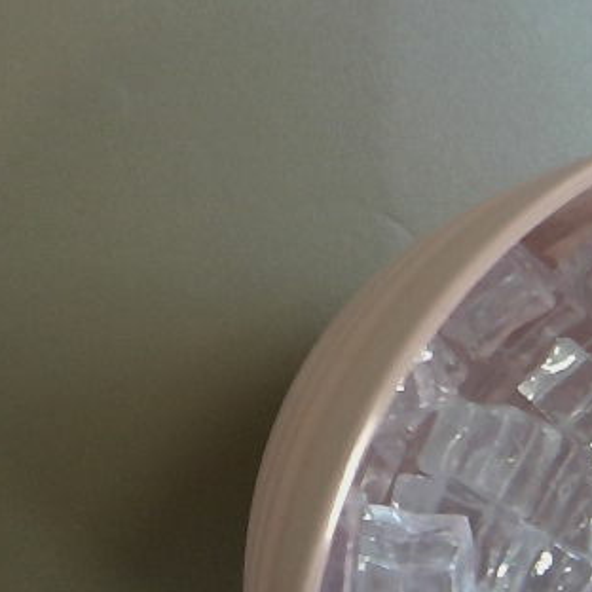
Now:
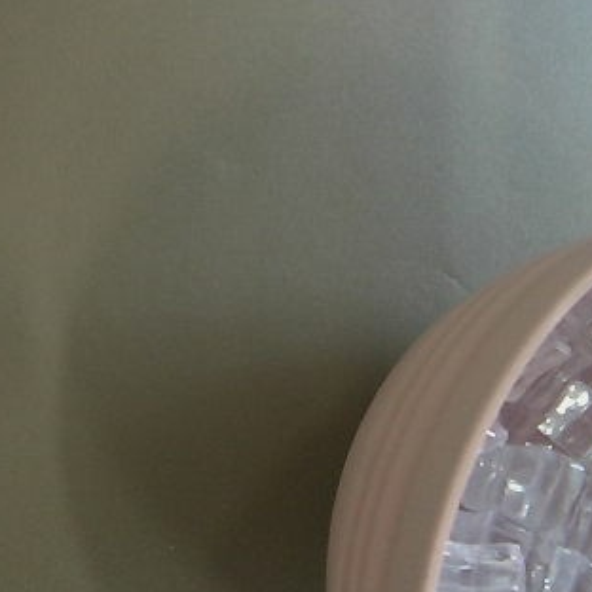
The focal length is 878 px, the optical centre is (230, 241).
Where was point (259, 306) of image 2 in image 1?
[171, 254]
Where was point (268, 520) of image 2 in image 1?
[189, 498]
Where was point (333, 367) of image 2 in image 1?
[259, 323]
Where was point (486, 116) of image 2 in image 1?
[428, 42]
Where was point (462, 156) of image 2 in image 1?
[401, 86]
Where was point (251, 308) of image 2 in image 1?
[162, 256]
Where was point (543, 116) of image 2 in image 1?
[493, 43]
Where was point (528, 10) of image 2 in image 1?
out of view
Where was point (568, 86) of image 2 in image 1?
[520, 9]
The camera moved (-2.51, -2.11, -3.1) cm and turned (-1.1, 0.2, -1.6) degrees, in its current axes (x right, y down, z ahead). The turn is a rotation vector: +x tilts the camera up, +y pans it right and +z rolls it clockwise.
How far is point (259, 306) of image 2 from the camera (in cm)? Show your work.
Same point in image 1: (171, 254)
Lens distortion: small
With the camera's turn undone = (171, 254) rotated by (1.1, -0.2, 1.6) degrees = (168, 235)
Shift in x = 168 − 259 = -91 px
Pixels from centre = 168 − 230 = -62 px
Depth = (focal length × move right − pixels from centre × move ahead) / shift = (878 × (-2.51) − (-62) × (-3.1)) / (-91) = (-2203.78 − 192.2) / (-91) = -2395.98 / (-91) = 26.3 cm
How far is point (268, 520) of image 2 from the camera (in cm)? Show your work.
Same point in image 1: (189, 498)
Lens distortion: small
With the camera's turn undone = (189, 498) rotated by (1.1, -0.2, 1.6) degrees = (179, 479)
Shift in x = 179 − 268 = -89 px
Pixels from centre = 179 − 230 = -51 px
Depth = (focal length × move right − pixels from centre × move ahead) / shift = (878 × (-2.51) − (-51) × (-3.1)) / (-89) = (-2203.78 − 158.1) / (-89) = -2361.88 / (-89) = 26.5 cm
